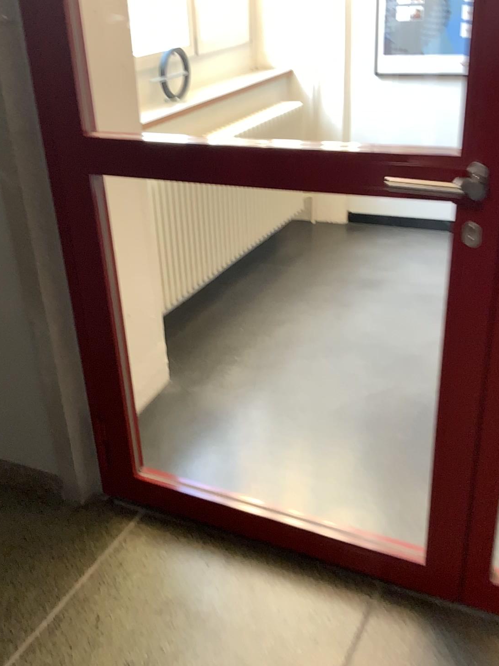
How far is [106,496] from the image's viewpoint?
2226mm

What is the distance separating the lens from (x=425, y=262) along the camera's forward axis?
392cm

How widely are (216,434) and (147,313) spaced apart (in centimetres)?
51

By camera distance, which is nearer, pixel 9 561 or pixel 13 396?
pixel 9 561

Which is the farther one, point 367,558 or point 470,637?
point 367,558

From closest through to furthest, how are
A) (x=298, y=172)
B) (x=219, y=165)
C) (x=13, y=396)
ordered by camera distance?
(x=298, y=172) → (x=219, y=165) → (x=13, y=396)

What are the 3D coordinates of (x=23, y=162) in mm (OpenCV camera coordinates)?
(-546, -412, 1765)

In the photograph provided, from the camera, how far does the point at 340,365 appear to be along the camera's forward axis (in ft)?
9.65

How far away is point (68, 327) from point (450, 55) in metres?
2.76

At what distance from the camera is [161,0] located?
330 cm

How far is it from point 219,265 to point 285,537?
1730mm

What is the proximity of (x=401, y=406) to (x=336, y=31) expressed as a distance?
2.33 m

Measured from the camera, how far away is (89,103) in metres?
1.75

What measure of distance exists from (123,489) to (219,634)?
580mm

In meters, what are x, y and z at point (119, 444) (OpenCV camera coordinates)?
(-0.38, 0.33, 2.13)

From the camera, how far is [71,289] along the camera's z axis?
6.37 ft

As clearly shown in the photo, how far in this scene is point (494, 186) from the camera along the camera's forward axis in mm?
1354

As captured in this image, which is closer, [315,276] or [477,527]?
[477,527]

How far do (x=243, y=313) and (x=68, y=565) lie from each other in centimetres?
166

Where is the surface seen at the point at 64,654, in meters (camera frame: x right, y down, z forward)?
(-0.44, 0.77, 1.74)

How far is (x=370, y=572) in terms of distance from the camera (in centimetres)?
190

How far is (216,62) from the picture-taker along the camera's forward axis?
155 inches

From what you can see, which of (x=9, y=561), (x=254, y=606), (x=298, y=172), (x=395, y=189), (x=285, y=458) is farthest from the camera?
(x=285, y=458)
